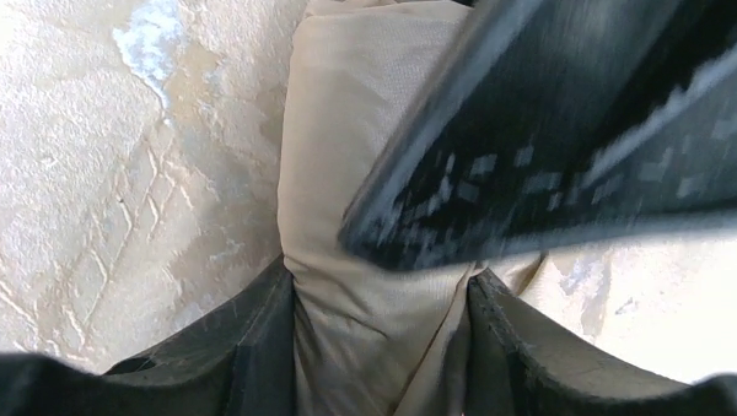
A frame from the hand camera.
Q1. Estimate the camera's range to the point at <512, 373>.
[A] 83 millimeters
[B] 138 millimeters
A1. A

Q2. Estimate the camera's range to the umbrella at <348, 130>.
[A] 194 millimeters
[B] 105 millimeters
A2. B

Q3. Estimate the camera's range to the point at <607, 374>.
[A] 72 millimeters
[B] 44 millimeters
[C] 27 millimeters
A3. A

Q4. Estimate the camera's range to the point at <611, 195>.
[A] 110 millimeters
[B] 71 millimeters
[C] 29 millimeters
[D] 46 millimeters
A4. B

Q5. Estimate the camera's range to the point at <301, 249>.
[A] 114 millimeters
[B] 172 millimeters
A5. A

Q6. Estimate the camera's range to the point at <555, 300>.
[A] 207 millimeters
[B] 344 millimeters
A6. A

